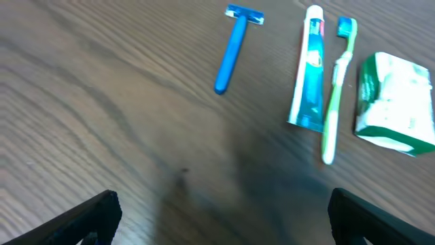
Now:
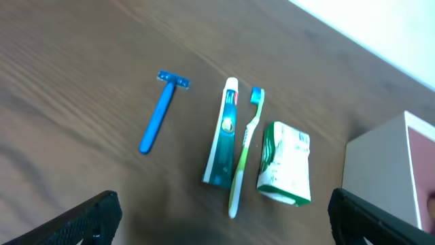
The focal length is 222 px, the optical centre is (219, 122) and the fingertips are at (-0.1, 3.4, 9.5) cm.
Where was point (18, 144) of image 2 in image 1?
[99, 85]
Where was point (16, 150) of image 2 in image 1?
[99, 90]
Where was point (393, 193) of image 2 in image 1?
out of view
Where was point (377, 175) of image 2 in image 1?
out of view
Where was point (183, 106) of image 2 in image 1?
[258, 43]
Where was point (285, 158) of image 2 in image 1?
[397, 93]
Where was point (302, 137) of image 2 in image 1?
[419, 70]
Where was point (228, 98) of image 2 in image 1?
[313, 28]
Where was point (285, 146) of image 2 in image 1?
[395, 80]
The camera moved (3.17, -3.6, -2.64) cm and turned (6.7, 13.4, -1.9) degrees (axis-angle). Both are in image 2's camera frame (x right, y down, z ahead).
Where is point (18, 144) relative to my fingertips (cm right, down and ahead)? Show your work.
Same point in image 1: (99, 85)
Lens distortion: small
Corrected for the turn = (99, 85) rotated by (-6.7, -13.4, 1.9) degrees = (24, 102)
Parallax in y = 102 − 144 = -42 px
Pixels from centre = 102 − 122 = -20 px
Depth = (focal length × move down − pixels from centre × move ahead) ÷ parallax = (222 × (-3.6) − (-20) × (-2.64)) ÷ (-42) = (-799.2 − 52.8) ÷ (-42) = -852 ÷ (-42) = 20.3 cm
Right of the camera ≈ -18.7 cm
Down from the camera ≈ 2.0 cm
From the fingertips = (right, down, depth) − fingertips = (-18.7, 2.0, 20.3) − (-0.1, 3.4, 9.5) = (-18.6, -1.4, 10.8) cm
Between the fingers? no
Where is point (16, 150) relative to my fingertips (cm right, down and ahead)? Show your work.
Same point in image 1: (99, 90)
Lens distortion: small
Corrected for the turn = (99, 90) rotated by (-6.7, -13.4, 1.9) degrees = (24, 107)
Parallax in y = 107 − 150 = -43 px
Pixels from centre = 107 − 122 = -15 px
Depth = (focal length × move down − pixels from centre × move ahead) ÷ parallax = (222 × (-3.6) − (-15) × (-2.64)) ÷ (-43) = (-799.2 − 39.6) ÷ (-43) = -838.8 ÷ (-43) = 19.5 cm
Right of the camera ≈ -18.1 cm
Down from the camera ≈ 2.4 cm
From the fingertips = (right, down, depth) − fingertips = (-18.1, 2.4, 19.5) − (-0.1, 3.4, 9.5) = (-18.0, -1.0, 10.0) cm
Between the fingers? no
